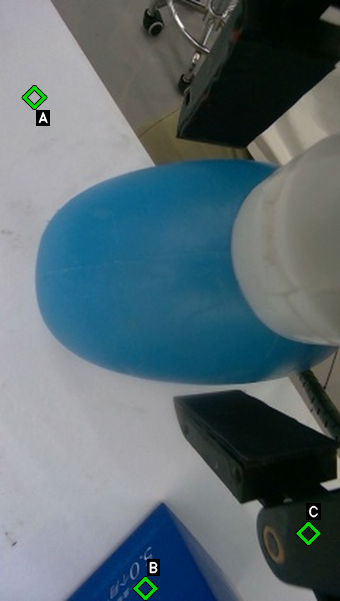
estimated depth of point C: 53 mm
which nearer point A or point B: point B
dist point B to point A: 309 mm
